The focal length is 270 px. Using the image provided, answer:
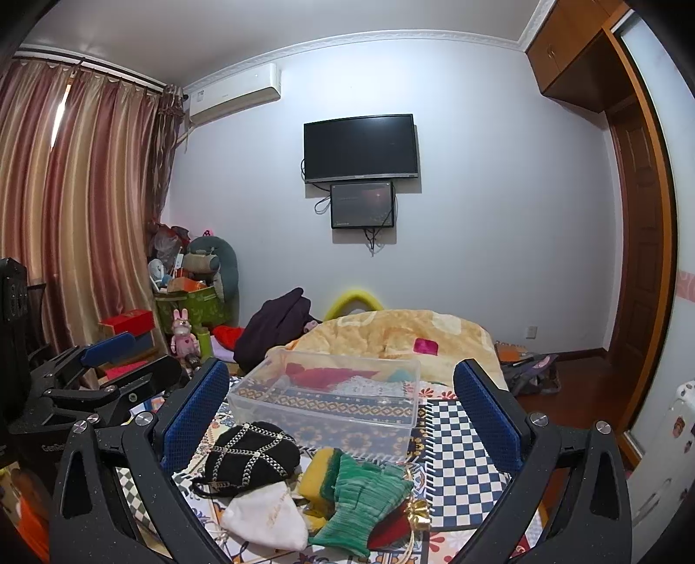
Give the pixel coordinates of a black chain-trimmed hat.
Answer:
(250, 458)

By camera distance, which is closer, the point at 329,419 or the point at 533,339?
the point at 329,419

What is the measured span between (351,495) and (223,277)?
1.854 meters

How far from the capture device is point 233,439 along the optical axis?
0.281 metres

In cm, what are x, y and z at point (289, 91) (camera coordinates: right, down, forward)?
(-37.2, -149.1, 161.5)

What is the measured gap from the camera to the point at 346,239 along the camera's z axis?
175.6 centimetres

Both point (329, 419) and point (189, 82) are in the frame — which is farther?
point (189, 82)

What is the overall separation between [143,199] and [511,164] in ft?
9.024

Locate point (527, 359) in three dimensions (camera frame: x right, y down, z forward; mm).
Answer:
(1114, 424, 1261)

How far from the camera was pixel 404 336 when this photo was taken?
92.2cm

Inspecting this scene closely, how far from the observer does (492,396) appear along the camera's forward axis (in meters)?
0.081

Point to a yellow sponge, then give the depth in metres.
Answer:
(317,475), 0.221 metres

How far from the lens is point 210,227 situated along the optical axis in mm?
1966

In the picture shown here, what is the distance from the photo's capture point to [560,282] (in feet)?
4.767

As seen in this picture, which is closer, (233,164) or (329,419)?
(329,419)

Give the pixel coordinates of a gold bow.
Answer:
(418, 515)

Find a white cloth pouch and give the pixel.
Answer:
(265, 516)

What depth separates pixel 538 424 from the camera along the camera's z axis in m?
0.061

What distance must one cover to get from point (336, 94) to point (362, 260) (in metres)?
1.231

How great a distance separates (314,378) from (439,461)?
0.880 feet

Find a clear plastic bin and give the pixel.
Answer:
(330, 399)

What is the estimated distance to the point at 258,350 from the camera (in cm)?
99.4

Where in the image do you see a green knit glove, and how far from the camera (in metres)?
[361, 503], 0.190 metres
